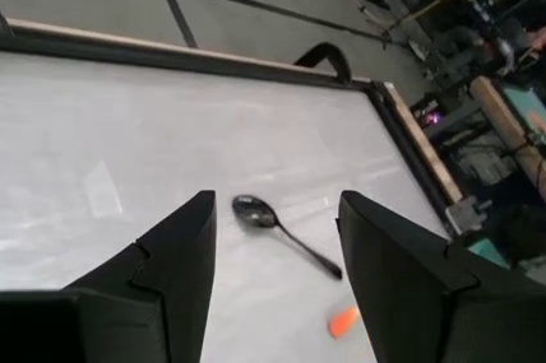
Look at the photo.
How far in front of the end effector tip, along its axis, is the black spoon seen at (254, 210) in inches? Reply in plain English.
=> Still 12.1 in.
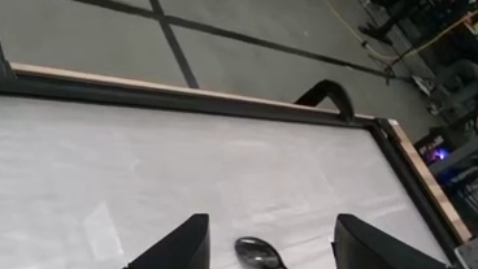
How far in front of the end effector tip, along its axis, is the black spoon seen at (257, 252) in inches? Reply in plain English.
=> Still 11.9 in.
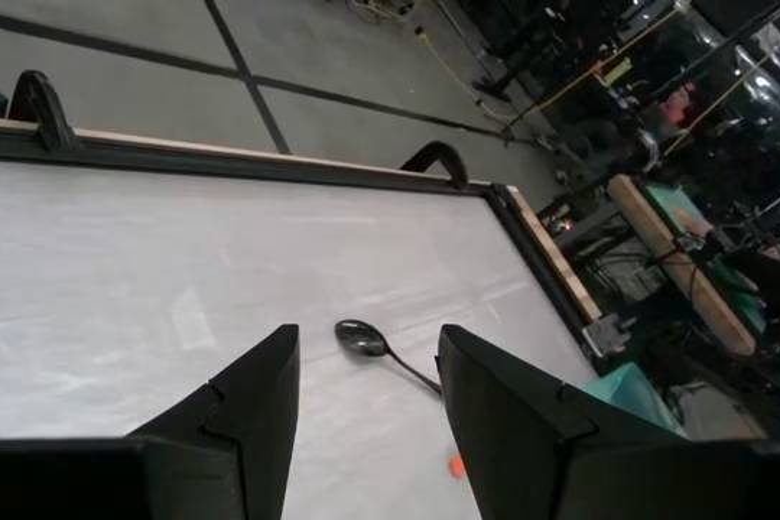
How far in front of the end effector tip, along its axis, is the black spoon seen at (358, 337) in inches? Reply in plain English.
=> Still 12.0 in.
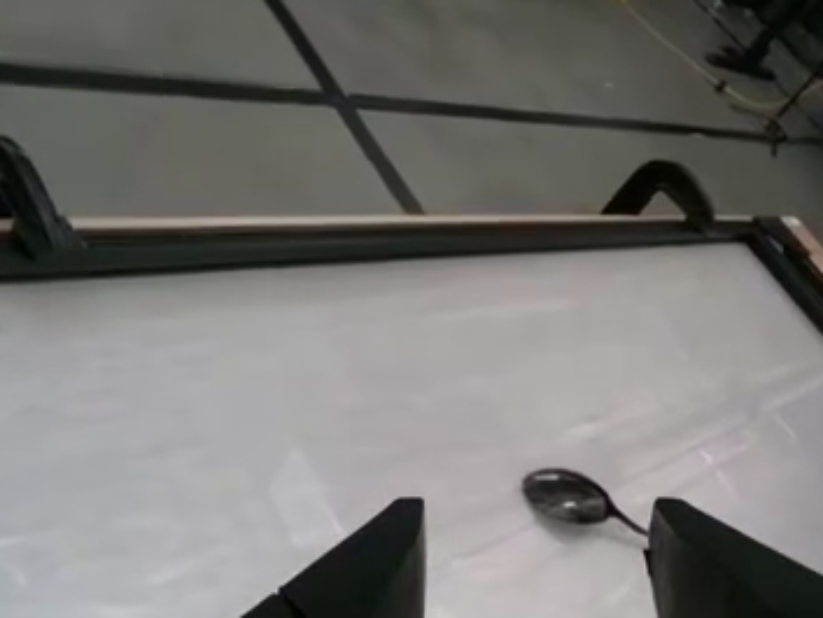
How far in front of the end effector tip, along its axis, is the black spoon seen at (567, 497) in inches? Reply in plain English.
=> Still 12.2 in.
